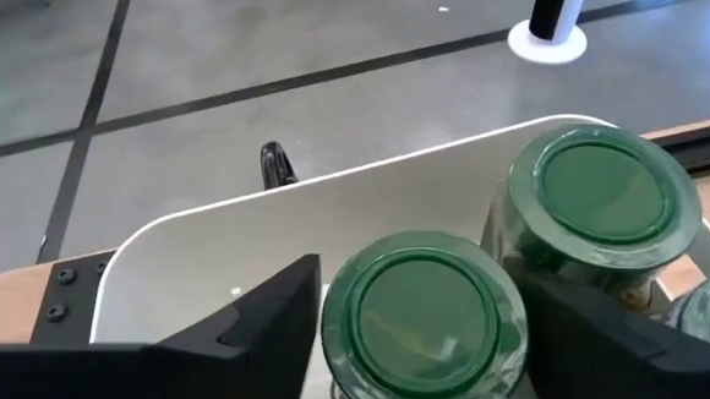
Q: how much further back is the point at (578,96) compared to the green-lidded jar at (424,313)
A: 1.31 metres
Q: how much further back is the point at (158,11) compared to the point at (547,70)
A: 0.62 metres
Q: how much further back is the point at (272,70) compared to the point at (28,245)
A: 0.36 metres
